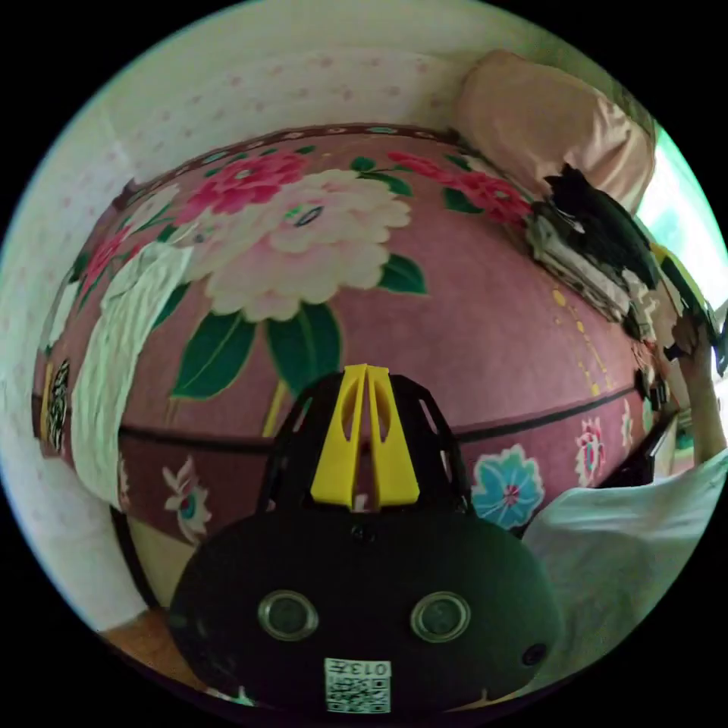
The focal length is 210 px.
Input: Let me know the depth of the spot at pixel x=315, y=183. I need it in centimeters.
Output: 49.9
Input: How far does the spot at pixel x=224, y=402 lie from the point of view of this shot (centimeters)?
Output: 29.0
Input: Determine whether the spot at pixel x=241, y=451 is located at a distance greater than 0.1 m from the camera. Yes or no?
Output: yes
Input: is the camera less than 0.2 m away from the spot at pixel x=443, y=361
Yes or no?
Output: no
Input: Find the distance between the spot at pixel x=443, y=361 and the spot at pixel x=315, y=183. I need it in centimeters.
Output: 64.9
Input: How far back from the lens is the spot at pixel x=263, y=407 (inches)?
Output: 11.5
